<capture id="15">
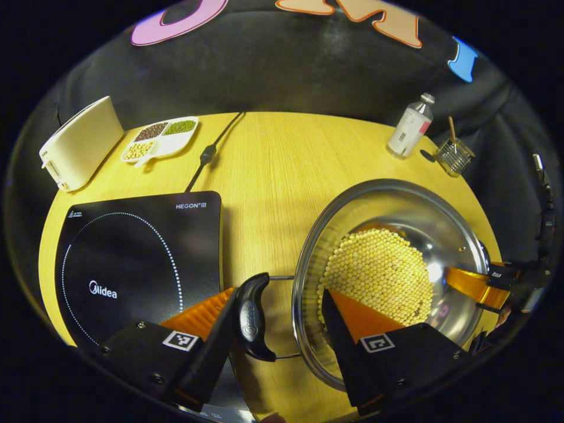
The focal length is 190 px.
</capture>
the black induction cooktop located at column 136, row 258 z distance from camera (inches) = 5.5
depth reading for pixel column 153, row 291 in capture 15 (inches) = 4.9
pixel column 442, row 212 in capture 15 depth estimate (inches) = 6.3
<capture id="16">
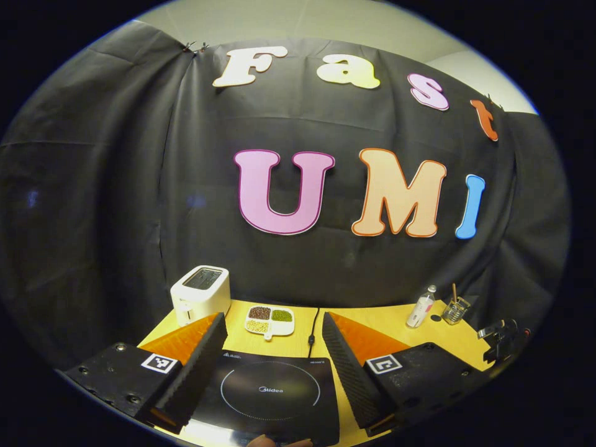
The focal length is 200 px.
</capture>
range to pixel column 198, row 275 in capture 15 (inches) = 5.6
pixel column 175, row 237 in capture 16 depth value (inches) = 24.8
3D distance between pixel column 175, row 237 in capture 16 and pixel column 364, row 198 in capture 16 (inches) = 26.7
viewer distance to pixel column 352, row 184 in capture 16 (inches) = 23.4
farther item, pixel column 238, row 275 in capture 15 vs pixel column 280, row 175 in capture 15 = pixel column 280, row 175 in capture 15
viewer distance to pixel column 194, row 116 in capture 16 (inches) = 21.9
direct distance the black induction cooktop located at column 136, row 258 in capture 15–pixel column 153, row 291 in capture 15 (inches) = 1.7
